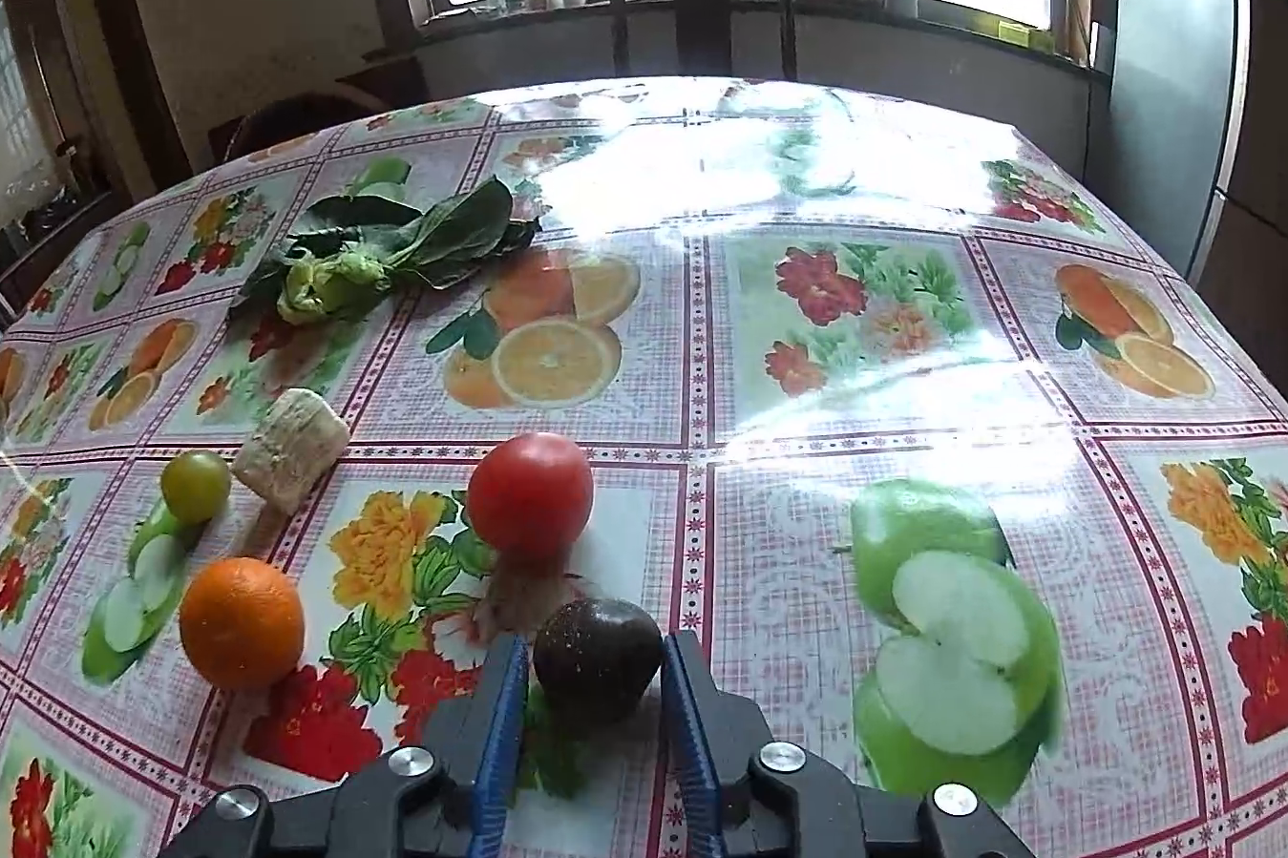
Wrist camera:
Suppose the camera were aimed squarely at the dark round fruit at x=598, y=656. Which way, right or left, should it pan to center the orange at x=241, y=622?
left
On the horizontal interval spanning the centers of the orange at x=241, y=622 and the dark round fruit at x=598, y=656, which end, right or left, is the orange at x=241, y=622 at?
left
